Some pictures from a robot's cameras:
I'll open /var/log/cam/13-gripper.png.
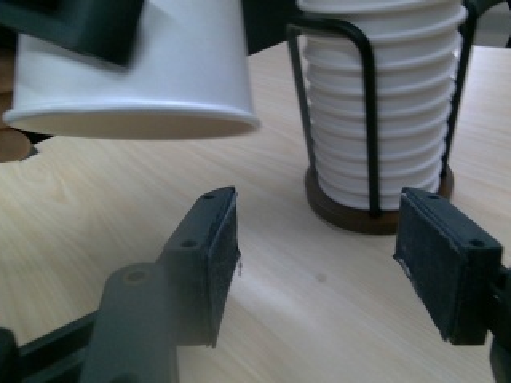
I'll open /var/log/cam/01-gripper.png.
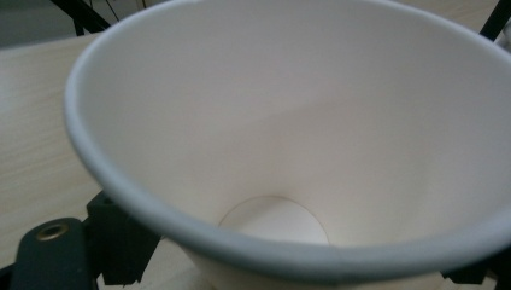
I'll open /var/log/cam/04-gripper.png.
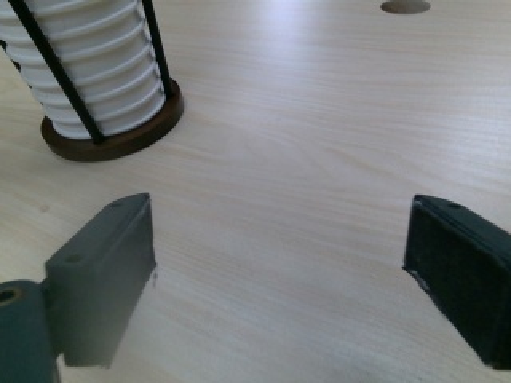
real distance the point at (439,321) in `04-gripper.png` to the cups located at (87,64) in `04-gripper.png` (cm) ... 22.2
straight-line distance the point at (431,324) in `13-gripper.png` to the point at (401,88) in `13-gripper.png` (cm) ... 12.1
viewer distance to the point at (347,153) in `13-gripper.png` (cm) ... 20.5
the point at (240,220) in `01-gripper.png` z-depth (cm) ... 13.5
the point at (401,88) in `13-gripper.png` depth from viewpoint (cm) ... 17.0
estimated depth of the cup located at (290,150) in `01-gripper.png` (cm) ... 11.8
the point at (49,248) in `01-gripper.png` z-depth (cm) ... 5.4
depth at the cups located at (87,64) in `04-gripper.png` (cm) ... 20.0
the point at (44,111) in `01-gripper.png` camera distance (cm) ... 20.8
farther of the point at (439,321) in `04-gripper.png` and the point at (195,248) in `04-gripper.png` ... point at (195,248) in `04-gripper.png`
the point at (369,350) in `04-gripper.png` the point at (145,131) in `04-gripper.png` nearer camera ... point at (369,350) in `04-gripper.png`
